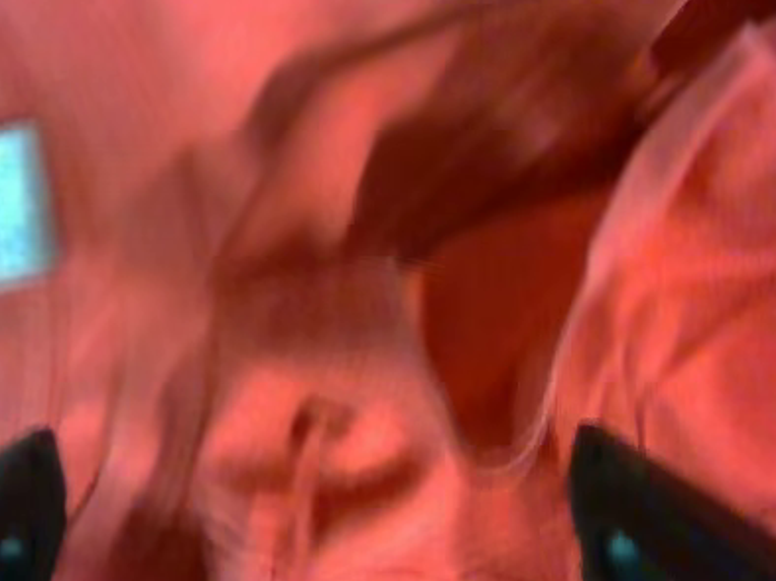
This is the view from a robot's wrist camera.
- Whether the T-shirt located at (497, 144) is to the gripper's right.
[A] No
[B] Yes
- B
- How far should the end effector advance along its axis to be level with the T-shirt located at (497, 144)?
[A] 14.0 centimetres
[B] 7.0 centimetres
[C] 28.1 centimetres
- B
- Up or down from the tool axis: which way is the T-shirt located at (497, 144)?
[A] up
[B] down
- A
